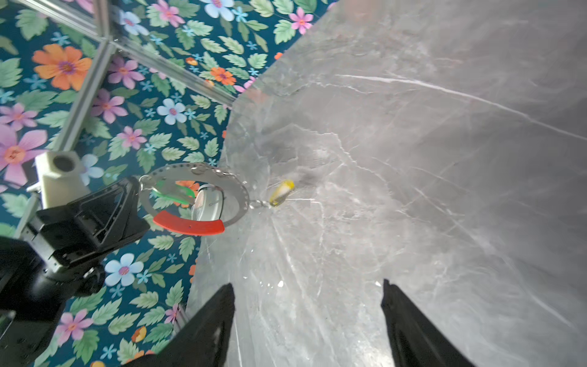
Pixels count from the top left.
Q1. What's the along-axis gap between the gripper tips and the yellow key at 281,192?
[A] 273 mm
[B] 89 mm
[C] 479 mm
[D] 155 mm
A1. A

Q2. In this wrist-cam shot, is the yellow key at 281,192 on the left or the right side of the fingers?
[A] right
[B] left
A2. B

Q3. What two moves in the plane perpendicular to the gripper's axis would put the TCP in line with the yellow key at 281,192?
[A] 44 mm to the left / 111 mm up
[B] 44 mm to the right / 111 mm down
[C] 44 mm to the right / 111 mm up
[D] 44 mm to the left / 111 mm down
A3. D

